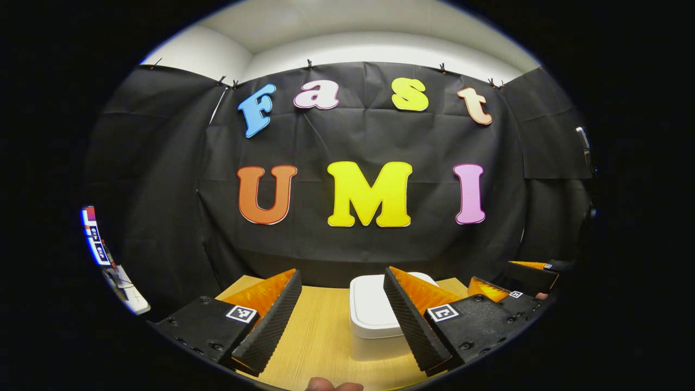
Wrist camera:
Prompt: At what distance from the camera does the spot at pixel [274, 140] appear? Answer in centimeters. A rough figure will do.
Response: 67 centimeters.

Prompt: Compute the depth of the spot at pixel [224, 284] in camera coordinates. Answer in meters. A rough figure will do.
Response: 0.65 meters.

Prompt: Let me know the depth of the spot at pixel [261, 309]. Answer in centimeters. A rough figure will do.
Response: 7 centimeters.

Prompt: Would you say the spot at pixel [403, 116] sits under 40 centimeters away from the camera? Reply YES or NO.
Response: NO.

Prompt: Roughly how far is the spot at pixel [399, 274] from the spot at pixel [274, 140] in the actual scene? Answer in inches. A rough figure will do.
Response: 29 inches.

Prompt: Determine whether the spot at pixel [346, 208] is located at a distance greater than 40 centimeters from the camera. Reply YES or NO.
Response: YES.

